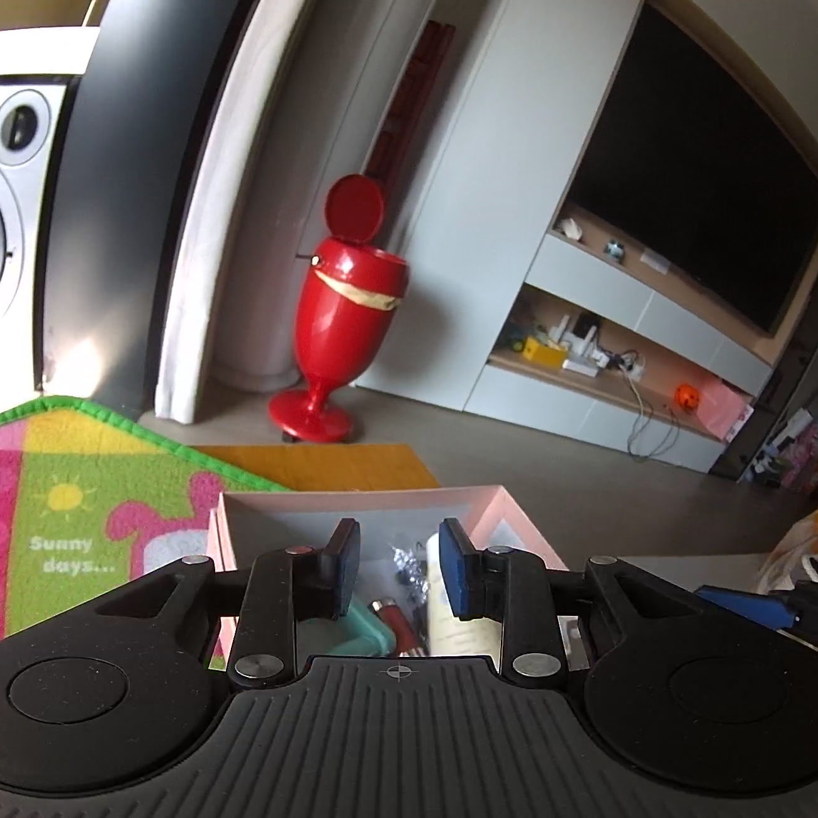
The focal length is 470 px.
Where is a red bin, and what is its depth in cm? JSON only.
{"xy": [355, 285], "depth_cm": 105.8}
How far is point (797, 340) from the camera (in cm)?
201.1
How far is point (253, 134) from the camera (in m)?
0.829
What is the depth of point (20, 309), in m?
0.885
